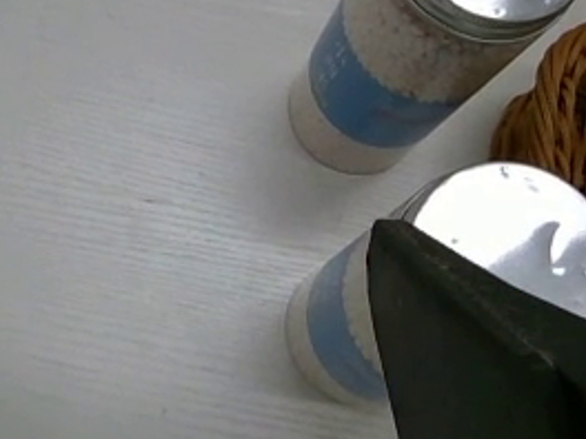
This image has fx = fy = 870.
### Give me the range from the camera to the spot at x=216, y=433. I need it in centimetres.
Approx. 35.0 centimeters.

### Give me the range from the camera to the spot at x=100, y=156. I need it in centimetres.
Approx. 36.7 centimeters.

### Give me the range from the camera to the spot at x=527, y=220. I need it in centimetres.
Approx. 23.5 centimeters.

